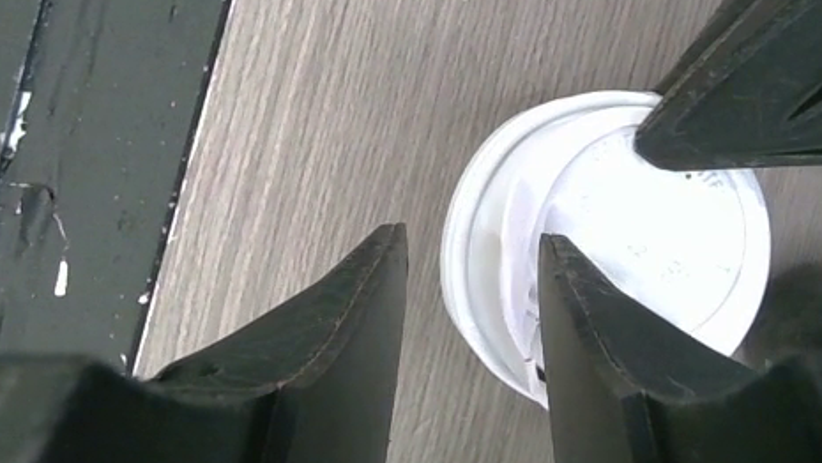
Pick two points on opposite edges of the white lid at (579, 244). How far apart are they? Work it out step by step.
Real span ≈ 9.1 cm
Edge pixels: (443, 284), (762, 192)
Span in the image = sqrt((762 - 443)^2 + (284 - 192)^2) = 332 px
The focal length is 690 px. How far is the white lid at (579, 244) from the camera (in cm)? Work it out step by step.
Distance = focal length * real span / span in the image = 690 * 9.1 / 332 = 18.9 cm
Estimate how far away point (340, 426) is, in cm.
8.3
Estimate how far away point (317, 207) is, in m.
0.27
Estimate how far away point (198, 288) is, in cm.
26.1
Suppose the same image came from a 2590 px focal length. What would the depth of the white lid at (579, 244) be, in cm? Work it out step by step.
Distance = focal length * real span / span in the image = 2590 * 9.1 / 332 = 71.0 cm
